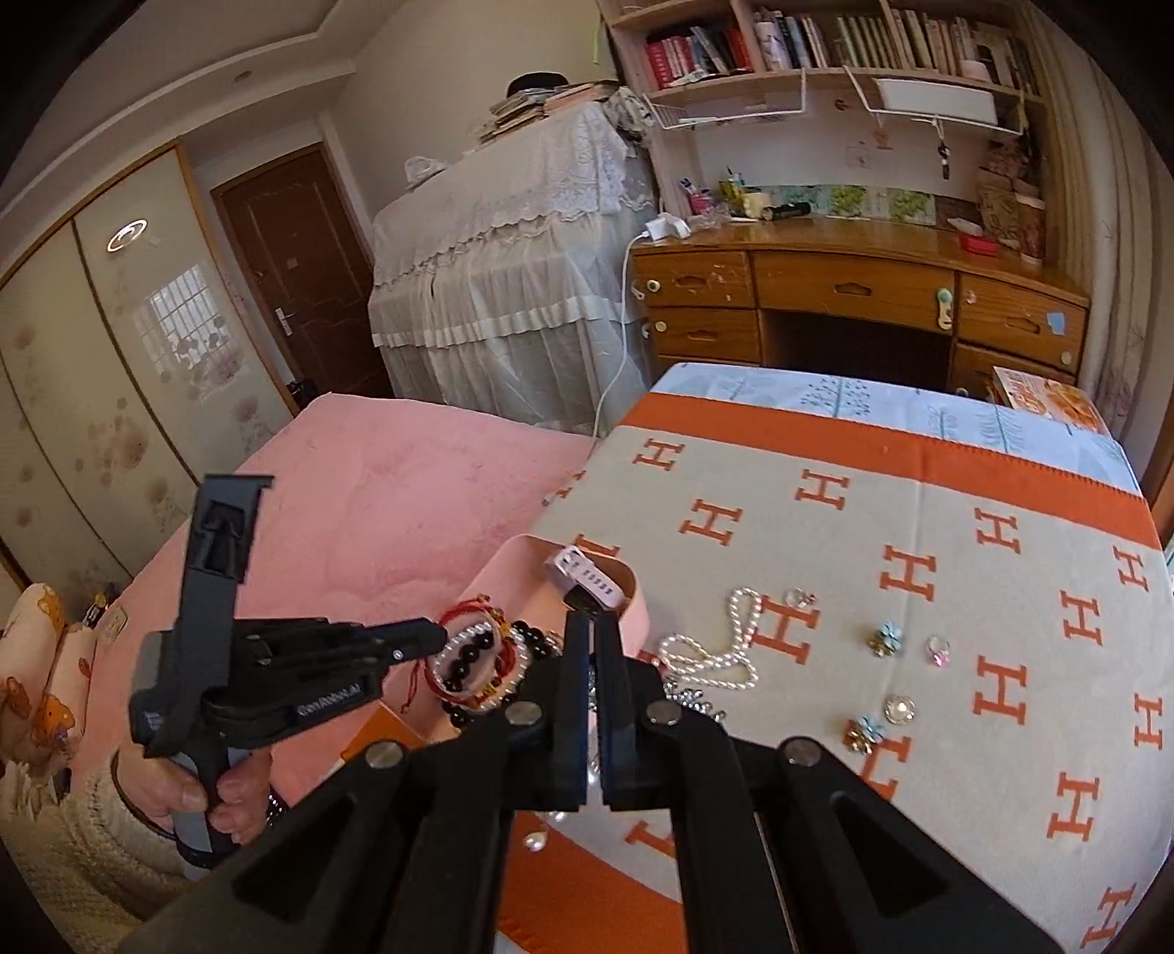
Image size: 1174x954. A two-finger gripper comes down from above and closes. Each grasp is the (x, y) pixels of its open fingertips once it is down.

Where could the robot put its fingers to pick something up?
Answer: [[866, 630], [911, 653]]

